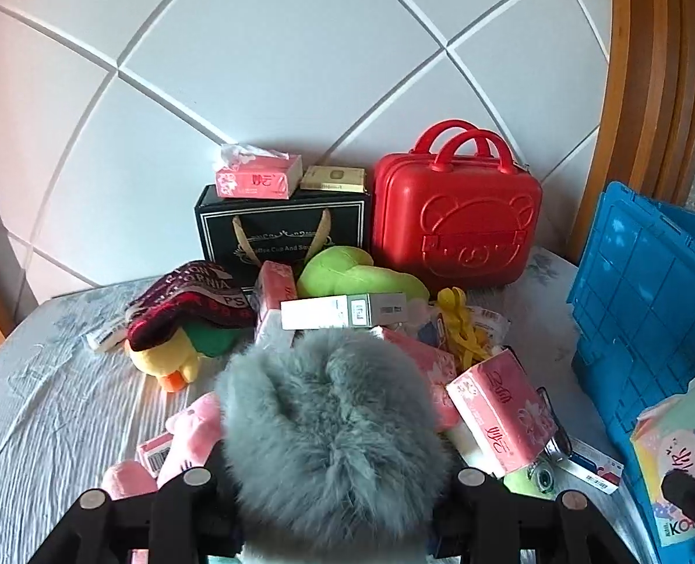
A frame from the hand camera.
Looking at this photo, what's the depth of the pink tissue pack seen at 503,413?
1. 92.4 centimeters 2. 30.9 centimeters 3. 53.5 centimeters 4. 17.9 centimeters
2
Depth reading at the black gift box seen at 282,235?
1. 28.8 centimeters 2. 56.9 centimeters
2
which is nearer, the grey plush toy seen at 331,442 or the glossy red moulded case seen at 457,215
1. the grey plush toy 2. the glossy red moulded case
1
